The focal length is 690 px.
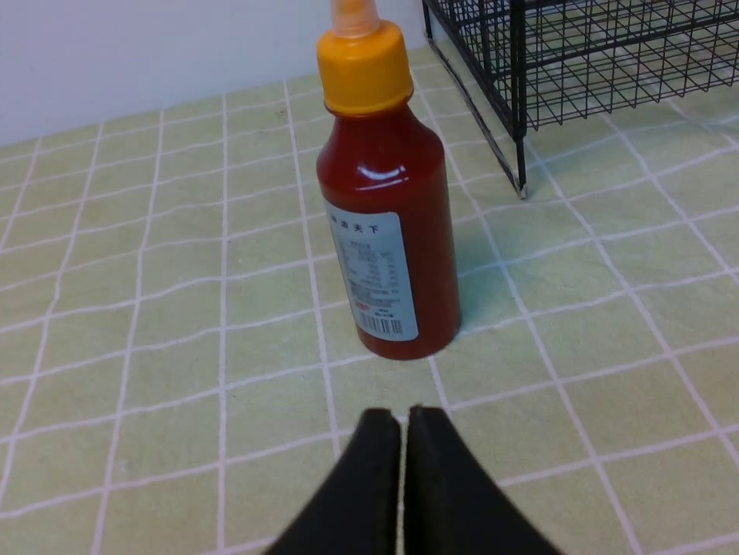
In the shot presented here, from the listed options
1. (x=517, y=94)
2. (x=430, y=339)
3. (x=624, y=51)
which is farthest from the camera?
(x=624, y=51)

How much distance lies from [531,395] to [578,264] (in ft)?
0.28

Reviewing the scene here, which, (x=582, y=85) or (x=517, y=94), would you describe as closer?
(x=517, y=94)

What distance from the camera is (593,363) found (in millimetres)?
293

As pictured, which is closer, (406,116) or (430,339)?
(406,116)

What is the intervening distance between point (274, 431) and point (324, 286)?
3.56 inches

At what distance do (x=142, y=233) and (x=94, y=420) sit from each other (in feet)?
0.47

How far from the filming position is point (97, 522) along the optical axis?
27.5 centimetres

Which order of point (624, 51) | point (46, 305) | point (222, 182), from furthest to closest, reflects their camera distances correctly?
point (624, 51)
point (222, 182)
point (46, 305)

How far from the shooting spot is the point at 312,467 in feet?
0.91

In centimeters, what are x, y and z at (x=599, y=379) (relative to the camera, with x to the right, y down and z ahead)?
(9.5, 4.2, 28.6)

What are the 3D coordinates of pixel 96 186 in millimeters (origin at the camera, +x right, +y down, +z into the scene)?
(-185, -61, 479)

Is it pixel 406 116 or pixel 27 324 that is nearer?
pixel 406 116

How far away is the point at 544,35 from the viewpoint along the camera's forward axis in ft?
1.76

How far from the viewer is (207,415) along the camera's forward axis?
1.006 feet

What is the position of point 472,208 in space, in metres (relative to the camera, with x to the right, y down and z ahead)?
(0.058, -0.039, 0.389)

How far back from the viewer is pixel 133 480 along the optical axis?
0.942 feet

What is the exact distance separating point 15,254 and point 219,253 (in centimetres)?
13.4

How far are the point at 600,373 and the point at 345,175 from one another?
13.5 cm

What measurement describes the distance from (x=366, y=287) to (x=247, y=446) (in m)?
0.08

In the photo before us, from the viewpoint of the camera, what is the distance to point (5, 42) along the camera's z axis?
20.05 inches

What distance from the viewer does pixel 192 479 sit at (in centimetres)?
28.3

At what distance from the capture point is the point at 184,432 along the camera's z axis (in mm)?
302
